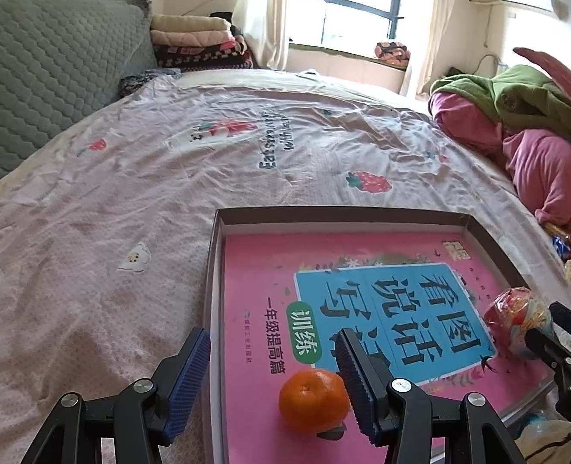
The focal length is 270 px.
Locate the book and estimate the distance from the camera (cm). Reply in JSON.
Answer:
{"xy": [254, 279], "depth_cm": 21.2}

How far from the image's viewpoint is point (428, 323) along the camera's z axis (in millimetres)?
188

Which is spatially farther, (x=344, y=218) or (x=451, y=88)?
(x=451, y=88)

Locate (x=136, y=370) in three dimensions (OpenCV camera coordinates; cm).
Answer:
(-9.8, 8.8, 13.8)

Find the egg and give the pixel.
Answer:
(518, 320)

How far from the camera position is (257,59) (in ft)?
6.607

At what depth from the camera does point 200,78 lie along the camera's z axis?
106.7 centimetres

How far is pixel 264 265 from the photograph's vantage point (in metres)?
0.225

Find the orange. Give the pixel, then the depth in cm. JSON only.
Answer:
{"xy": [313, 400], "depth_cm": 11.4}

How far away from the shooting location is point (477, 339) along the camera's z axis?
176mm

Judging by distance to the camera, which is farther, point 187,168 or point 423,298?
point 187,168

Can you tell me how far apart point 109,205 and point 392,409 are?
0.312 meters

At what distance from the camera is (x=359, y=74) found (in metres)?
2.421

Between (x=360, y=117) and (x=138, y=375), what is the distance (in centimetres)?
63.2

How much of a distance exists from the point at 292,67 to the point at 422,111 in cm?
188.4

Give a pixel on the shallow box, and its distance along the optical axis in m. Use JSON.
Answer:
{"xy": [340, 215], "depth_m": 0.261}

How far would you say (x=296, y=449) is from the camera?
4.44 inches

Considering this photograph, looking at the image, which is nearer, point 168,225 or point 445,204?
point 168,225

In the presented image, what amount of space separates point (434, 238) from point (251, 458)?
0.283 m

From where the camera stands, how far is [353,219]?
265 mm

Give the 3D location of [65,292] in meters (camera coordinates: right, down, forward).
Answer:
(-0.181, 0.044, 0.161)
